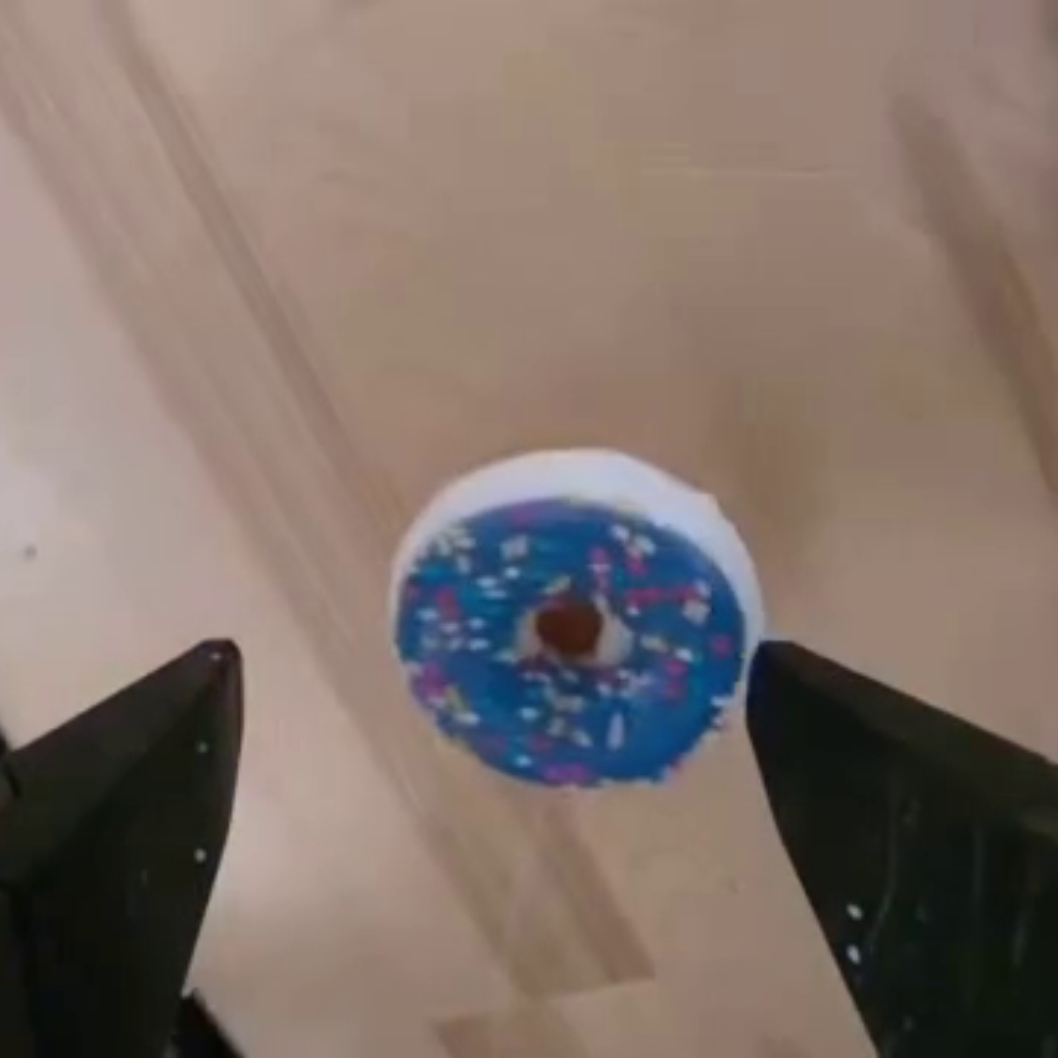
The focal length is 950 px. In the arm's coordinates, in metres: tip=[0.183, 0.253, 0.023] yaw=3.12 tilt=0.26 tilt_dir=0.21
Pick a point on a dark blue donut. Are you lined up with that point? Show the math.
Dark blue donut: at (568, 721)
Where the gripper would land: (538, 633)
Error right in the image ≈ 0.005 m
Error up in the image ≈ -0.012 m
Image right, in the arm's axes = (cos(yaw), sin(yaw)) = (cos(3.12), sin(3.12)) = (-1.000, 0.022)
Image up, in the arm's axes = (-sin(yaw), cos(yaw)) = (-0.022, -1.000)
Move = error right * image right + error up * image up = 0.005 * (-1.000, 0.022) + (-0.012) * (-0.022, -1.000) = (-0.005, 0.012) m
Target = tip + move = (0.183, 0.253) + (-0.005, 0.012) = (0.178, 0.265) m
Length of the move = sqrt((-0.005)^2 + 0.012^2) = 0.013 m
Lined up (within 0.02 m)? 0.013 < 0.02, so yes
